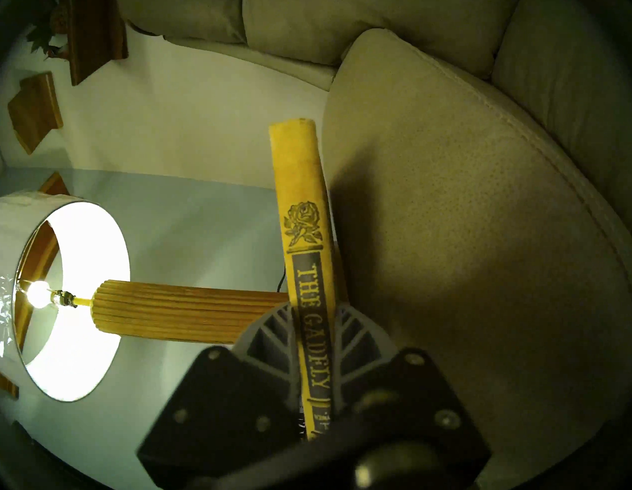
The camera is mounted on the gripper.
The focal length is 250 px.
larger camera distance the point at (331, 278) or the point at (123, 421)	The point at (123, 421).
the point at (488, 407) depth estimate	78 mm.
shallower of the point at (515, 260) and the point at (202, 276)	The point at (515, 260).
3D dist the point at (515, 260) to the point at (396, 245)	63 mm.
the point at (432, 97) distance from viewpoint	127 mm.
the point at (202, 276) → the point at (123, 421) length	564 mm.
